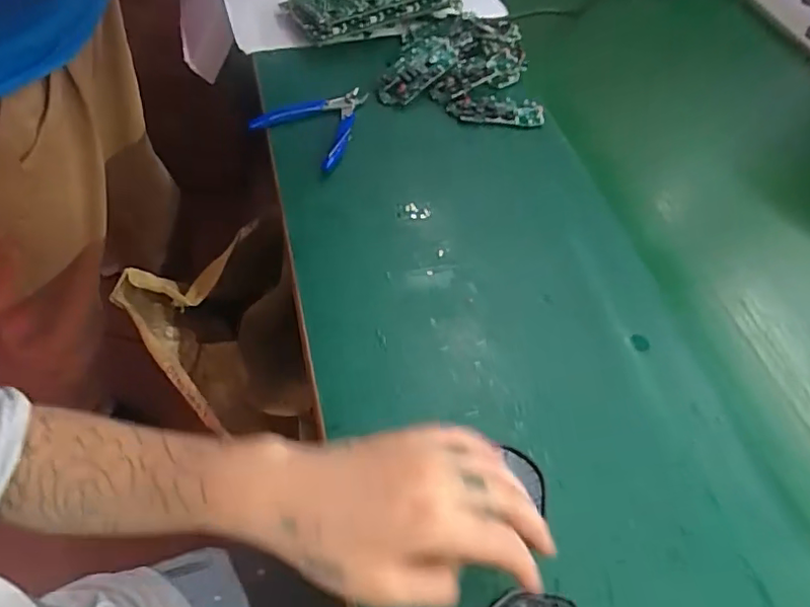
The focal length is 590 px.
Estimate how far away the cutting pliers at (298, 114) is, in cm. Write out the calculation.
Edge pixels: (249, 122), (332, 171)
Physical size parallel to the image plane ≈ 9.7 cm
Size in the image = √((332 - 249)² + (171 - 122)²) = 96 px
Depth = focal length · physical size / size in the image = 590 · 9.7 / 96 = 59.6 cm
